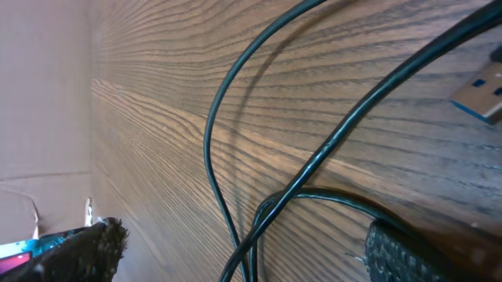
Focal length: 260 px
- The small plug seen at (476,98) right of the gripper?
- yes
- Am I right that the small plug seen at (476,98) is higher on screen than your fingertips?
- yes
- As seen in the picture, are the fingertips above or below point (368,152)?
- below
